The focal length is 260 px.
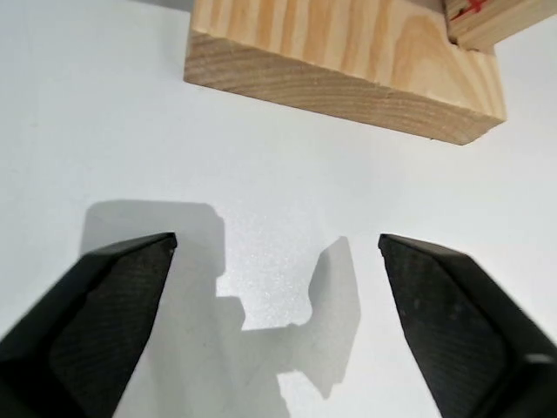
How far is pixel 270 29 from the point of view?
0.11 m

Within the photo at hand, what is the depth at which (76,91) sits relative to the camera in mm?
109

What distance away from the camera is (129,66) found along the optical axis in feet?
0.38

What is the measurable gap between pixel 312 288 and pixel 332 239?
0.083 ft

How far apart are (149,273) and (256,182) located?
0.199ft

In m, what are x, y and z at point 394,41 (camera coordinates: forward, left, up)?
(0.131, -0.058, 0.091)

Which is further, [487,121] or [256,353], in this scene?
[487,121]

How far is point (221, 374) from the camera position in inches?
4.09

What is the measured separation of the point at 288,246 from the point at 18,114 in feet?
0.40

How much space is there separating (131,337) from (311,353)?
0.07 m

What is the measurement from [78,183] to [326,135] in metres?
0.11

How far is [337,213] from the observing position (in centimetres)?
12.9

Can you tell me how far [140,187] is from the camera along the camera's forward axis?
0.354 feet

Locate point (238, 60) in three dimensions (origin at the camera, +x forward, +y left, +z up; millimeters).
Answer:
(113, 17, 70)

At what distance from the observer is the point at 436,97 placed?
0.13 metres

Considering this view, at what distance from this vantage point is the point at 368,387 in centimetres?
11.7

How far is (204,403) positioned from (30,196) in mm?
101

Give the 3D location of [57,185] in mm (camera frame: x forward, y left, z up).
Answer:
(101, 84, 15)

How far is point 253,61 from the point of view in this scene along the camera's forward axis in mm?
113

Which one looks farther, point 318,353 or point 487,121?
point 487,121

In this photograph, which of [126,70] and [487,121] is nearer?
[126,70]
